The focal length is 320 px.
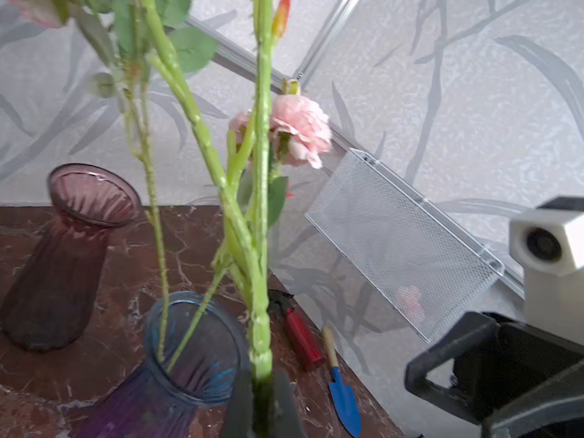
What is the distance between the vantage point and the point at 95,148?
0.594 metres

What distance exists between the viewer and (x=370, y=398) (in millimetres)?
737

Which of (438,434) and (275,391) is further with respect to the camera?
(438,434)

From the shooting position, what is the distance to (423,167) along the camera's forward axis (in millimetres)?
739

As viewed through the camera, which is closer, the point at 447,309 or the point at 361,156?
the point at 447,309

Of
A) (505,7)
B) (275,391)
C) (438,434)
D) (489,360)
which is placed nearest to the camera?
(275,391)

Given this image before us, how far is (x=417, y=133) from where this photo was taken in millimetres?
742

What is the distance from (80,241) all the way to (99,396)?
0.198 metres

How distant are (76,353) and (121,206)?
0.668ft

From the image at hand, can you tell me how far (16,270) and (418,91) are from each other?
81.4cm

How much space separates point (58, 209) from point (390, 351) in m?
0.722

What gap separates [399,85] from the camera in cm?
75.6

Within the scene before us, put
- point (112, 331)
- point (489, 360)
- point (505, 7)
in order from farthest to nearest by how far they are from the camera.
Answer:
point (505, 7), point (112, 331), point (489, 360)

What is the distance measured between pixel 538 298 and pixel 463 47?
632 millimetres

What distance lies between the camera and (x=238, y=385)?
0.086 meters

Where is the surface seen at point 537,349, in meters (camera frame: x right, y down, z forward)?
(0.148, 0.073, 0.215)

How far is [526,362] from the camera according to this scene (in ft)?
0.718

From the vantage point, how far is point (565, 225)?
0.191m

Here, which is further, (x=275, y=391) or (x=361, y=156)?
(x=361, y=156)

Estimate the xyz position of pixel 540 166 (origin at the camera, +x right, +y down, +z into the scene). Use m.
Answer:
(0.458, -0.094, 0.643)

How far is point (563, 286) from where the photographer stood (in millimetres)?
212

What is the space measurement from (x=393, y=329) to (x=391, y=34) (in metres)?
0.637

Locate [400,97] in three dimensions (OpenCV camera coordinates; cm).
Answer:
(24.5, -26.2, 75.6)
